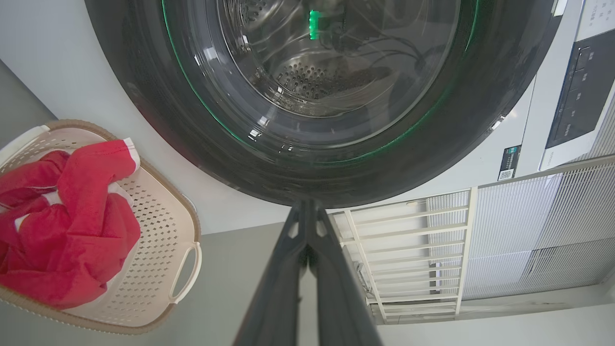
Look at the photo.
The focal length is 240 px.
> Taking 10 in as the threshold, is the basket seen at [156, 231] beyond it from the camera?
Yes.
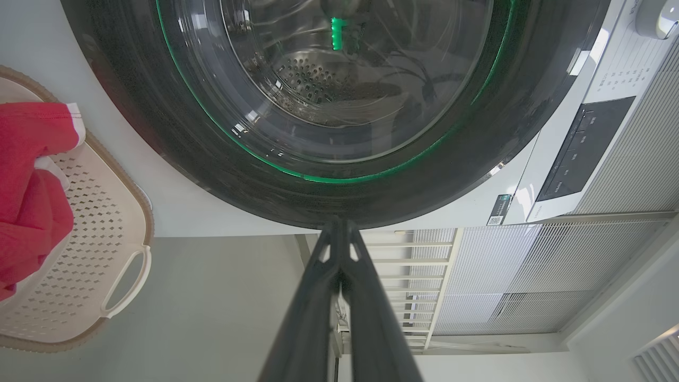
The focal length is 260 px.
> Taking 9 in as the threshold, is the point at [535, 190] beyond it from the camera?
Yes.
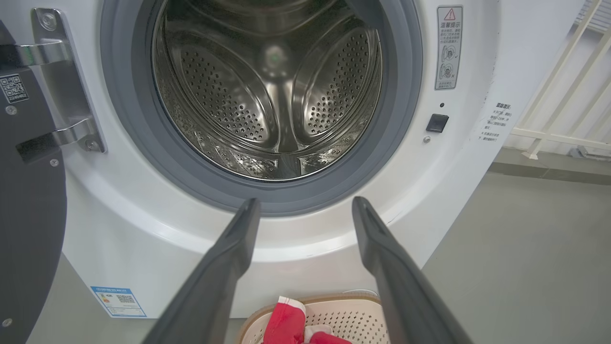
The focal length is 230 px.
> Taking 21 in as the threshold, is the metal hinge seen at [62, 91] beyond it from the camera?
No.
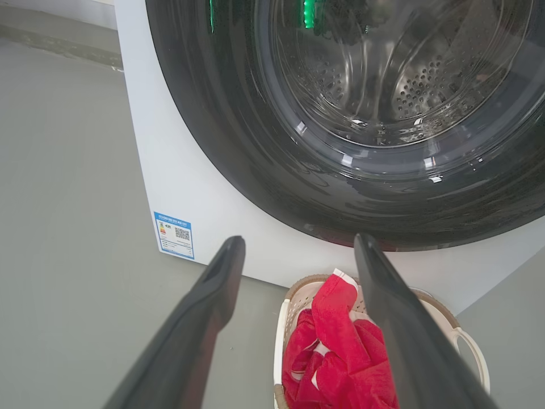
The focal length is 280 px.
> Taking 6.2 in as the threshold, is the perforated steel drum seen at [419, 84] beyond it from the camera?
Yes.
